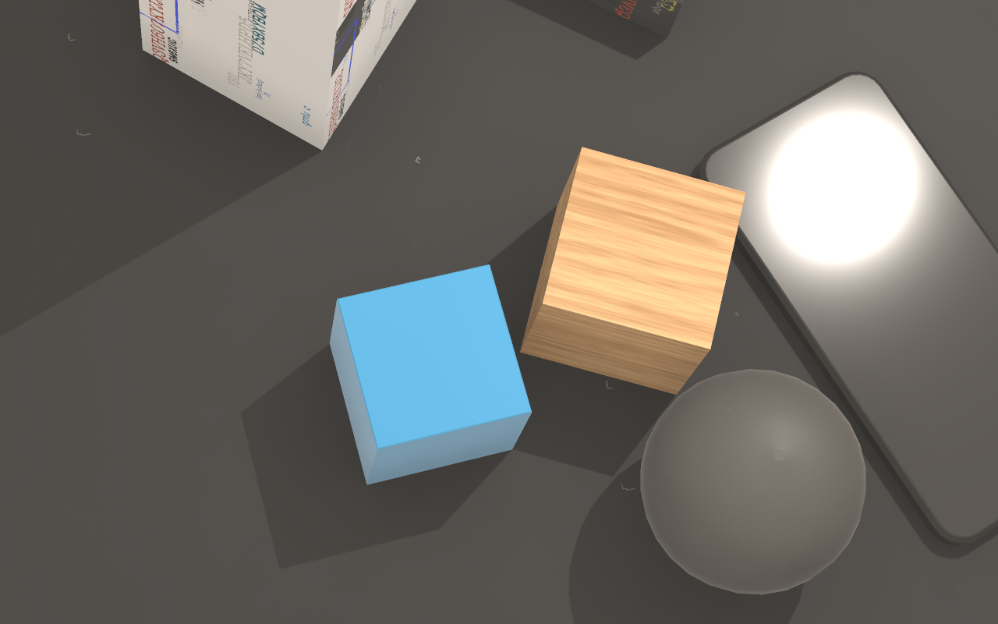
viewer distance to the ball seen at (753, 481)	62 cm.
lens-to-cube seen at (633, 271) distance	65 cm.
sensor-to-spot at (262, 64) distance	67 cm.
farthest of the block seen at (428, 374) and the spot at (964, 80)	The spot at (964, 80).
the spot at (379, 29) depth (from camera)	69 cm.
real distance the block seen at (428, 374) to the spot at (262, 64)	11 cm.
